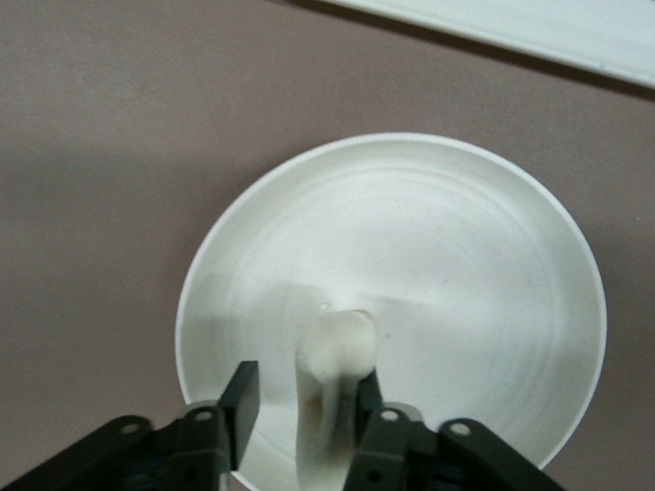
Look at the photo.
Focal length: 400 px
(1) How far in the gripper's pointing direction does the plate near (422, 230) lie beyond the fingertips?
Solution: Roughly 3.1 cm ahead of the tips.
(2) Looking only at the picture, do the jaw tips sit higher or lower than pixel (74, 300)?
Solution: In the picture, the jaw tips appear lower than pixel (74, 300).
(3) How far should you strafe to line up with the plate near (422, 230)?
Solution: For the plate near (422, 230): 5.4 cm to the right.
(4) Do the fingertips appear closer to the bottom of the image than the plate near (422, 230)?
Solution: Yes.
